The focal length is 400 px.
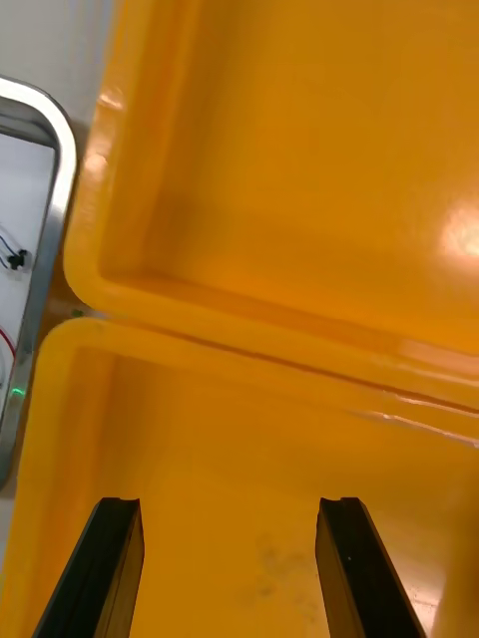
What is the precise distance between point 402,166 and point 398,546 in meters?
0.251

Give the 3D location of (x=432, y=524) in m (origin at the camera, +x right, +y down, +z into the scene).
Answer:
(0.137, 0.141, 0.266)

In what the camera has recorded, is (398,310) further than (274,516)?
No

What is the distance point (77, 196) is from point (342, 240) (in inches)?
5.98

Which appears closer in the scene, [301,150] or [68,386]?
[68,386]

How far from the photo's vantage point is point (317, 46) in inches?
8.91

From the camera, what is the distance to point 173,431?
262 millimetres

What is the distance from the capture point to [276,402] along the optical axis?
25.8 cm

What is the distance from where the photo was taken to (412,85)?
0.747 feet

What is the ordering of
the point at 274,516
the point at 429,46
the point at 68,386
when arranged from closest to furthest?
the point at 68,386 → the point at 429,46 → the point at 274,516

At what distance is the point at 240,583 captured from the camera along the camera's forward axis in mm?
275

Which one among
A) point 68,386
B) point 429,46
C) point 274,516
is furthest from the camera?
point 274,516

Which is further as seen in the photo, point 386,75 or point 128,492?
point 128,492

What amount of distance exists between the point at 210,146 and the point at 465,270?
0.174m

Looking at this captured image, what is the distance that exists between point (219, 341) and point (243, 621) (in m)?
0.227

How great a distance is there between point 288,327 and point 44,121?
0.174 meters

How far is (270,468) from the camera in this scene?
0.263 m

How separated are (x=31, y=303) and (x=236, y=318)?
4.93 inches

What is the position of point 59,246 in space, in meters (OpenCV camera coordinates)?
(-0.097, -0.041, 0.221)

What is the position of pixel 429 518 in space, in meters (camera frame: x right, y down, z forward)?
(0.135, 0.136, 0.265)

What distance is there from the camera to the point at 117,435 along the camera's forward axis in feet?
0.865

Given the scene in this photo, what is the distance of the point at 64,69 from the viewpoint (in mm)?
234

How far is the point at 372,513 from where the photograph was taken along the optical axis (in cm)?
26.6
